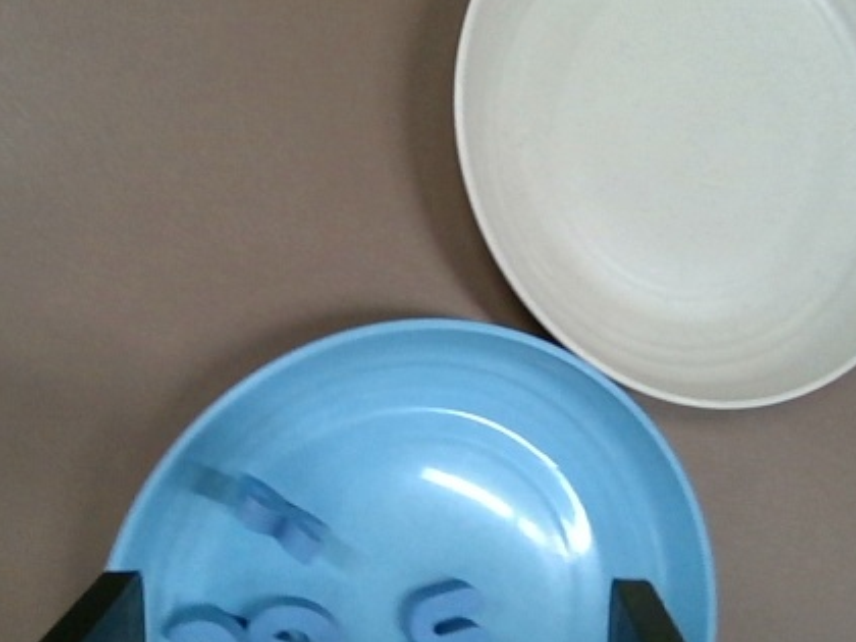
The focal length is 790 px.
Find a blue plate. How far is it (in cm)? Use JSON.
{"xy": [433, 492], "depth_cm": 26.5}
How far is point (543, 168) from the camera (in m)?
0.277
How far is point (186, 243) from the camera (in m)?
0.252
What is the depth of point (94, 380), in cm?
24.5
